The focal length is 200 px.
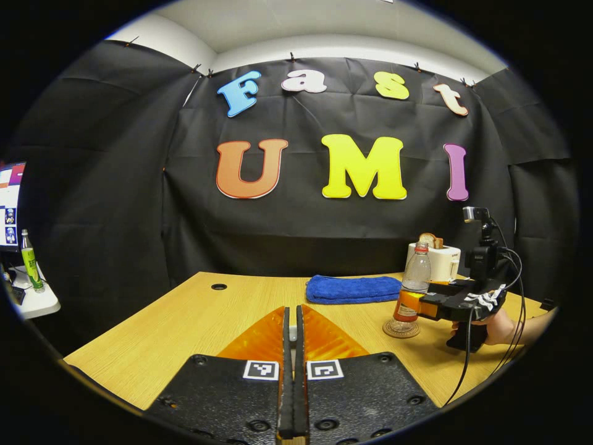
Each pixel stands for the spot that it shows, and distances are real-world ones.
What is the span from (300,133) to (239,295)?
70.5 cm

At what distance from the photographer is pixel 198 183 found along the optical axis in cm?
73.0

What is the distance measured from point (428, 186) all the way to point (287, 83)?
2.766 feet

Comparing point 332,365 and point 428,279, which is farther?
point 428,279

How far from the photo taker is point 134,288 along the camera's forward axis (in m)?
0.53

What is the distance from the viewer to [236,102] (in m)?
0.77

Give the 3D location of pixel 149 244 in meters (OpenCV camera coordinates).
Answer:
(-0.589, 0.097, 0.630)

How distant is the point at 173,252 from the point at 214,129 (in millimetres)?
654

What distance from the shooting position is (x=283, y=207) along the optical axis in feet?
2.30

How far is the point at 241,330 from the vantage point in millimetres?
330

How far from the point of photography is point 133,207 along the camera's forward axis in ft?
1.85

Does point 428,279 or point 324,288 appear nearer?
point 428,279

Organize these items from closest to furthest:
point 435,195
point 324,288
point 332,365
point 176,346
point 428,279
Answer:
point 332,365
point 176,346
point 428,279
point 324,288
point 435,195

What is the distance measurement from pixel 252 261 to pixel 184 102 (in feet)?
3.36

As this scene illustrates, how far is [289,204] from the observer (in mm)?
701

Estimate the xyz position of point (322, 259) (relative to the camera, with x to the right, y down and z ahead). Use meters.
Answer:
(0.092, 0.151, 0.688)

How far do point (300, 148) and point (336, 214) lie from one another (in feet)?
1.06

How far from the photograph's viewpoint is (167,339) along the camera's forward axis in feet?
0.81

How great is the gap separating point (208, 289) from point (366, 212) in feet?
1.98

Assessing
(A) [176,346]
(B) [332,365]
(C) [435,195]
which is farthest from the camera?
(C) [435,195]

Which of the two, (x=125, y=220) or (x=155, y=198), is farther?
(x=155, y=198)

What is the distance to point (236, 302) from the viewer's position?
1.496 ft

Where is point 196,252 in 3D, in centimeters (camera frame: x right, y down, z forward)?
(-41.6, 14.0, 74.1)
